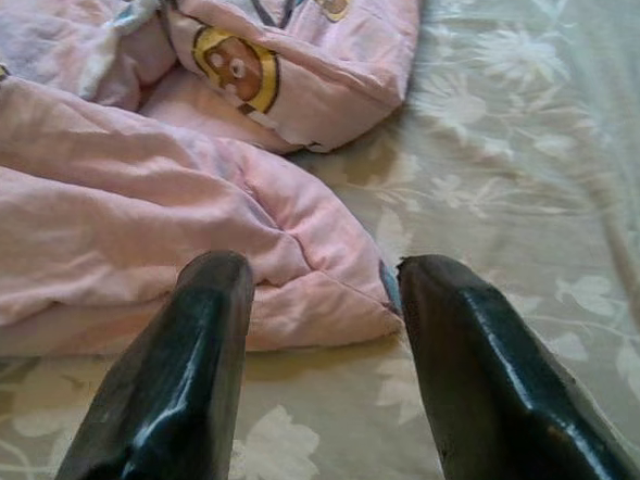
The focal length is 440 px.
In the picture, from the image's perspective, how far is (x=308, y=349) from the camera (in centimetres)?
27.5

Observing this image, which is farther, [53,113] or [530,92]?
[530,92]

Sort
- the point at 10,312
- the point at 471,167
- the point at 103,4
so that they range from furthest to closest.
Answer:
the point at 103,4, the point at 471,167, the point at 10,312

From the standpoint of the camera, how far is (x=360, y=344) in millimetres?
278

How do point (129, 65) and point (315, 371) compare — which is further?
point (129, 65)

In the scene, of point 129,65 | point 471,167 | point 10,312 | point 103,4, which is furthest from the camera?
point 103,4

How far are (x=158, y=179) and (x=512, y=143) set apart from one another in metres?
0.284

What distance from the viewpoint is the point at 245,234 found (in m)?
0.257

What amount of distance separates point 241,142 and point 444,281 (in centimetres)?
24.4

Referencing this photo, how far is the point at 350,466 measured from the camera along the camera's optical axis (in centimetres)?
24.4

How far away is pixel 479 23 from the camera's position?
44.5 cm

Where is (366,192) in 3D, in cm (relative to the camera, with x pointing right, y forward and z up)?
(3.5, 33.9, 3.7)

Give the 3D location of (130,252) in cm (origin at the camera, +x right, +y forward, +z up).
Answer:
(-10.7, 24.3, -0.7)

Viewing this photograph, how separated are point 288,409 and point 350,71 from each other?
23.6 cm

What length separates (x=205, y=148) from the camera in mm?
275

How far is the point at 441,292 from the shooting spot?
0.079 m

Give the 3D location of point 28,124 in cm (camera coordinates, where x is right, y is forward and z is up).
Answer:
(-16.9, 24.9, 6.7)

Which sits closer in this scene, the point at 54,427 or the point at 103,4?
the point at 54,427

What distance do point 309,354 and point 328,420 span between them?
4.1 centimetres

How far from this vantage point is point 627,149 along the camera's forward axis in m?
0.367

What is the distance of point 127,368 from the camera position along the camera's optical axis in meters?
0.061

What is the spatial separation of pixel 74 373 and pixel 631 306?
36.3 centimetres

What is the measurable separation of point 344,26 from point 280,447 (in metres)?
0.345
